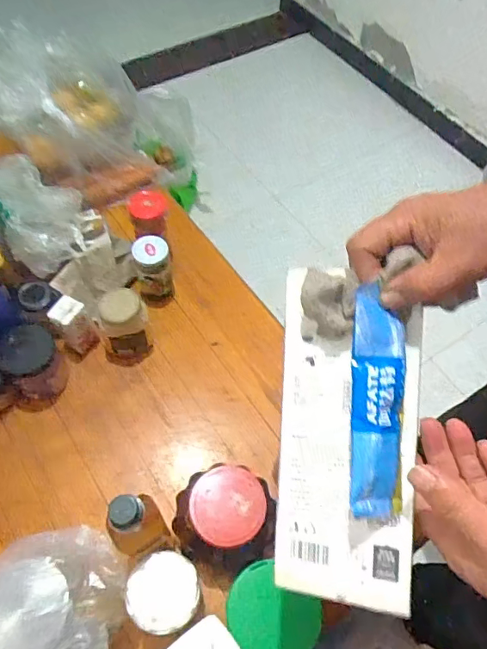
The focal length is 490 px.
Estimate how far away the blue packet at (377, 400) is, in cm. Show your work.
Opposite edges: (378, 285), (376, 519)
True span ~ 16.7 cm
Apparent span = sqrt((378 - 376)**2 + (519 - 285)**2) = 234 px
Depth = focal length * true span / apparent span = 490 * 16.7 / 234 = 35.0 cm
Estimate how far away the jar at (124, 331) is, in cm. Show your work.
Opposite edges: (115, 289), (134, 364)
True span ~ 12.6 cm
Apparent span = sqrt((134 - 115)**2 + (364 - 289)**2) = 77 px
Depth = focal length * true span / apparent span = 490 * 12.6 / 77 = 80.2 cm
